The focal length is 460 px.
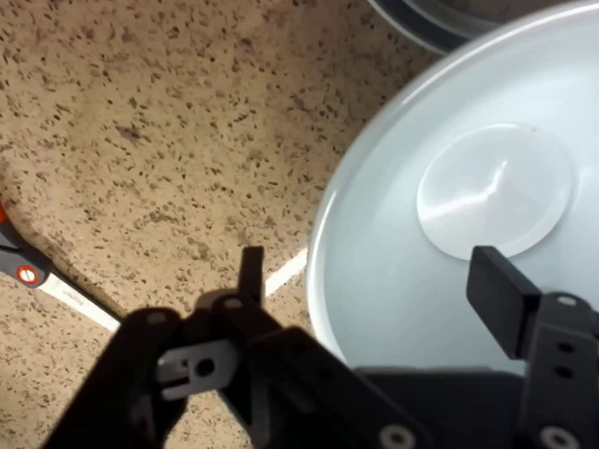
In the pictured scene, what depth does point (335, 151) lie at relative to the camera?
22.9cm

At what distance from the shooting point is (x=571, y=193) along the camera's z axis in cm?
21.4

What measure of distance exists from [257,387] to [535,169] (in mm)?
174

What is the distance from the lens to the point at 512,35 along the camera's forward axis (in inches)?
5.42

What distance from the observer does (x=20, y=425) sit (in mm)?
321

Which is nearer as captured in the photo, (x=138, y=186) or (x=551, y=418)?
(x=551, y=418)

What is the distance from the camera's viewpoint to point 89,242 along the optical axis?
0.834 ft

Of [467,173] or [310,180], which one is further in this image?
[310,180]

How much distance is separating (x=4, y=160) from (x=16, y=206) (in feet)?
0.086

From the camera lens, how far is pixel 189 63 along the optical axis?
8.35 inches

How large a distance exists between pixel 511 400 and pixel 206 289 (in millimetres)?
200

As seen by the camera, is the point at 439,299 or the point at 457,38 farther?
the point at 439,299

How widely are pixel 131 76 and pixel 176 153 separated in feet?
0.136

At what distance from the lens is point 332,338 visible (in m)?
0.182

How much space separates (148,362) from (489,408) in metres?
0.068

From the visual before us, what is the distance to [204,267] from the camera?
10.19 inches

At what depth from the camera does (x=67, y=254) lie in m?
0.258

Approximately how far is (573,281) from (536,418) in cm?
17.7

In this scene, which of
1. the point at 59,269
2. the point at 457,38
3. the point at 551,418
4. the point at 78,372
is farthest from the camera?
the point at 78,372

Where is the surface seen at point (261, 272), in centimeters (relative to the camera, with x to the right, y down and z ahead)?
(-1.2, 1.5, 14.2)

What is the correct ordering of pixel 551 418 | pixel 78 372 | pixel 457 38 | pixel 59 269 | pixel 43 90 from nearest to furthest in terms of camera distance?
pixel 551 418 < pixel 457 38 < pixel 43 90 < pixel 59 269 < pixel 78 372

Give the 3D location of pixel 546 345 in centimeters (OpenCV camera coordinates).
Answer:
(5.1, 2.5, 9.7)

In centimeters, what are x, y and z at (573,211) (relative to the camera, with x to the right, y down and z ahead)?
(12.7, -0.6, 21.7)
